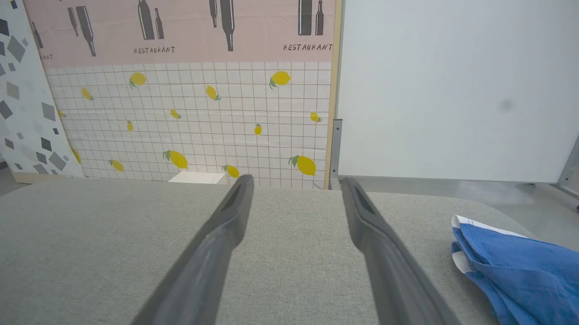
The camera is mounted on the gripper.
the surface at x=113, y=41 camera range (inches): 33.4
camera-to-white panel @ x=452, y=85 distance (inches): 36.0
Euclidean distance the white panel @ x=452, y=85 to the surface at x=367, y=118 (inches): 14.1
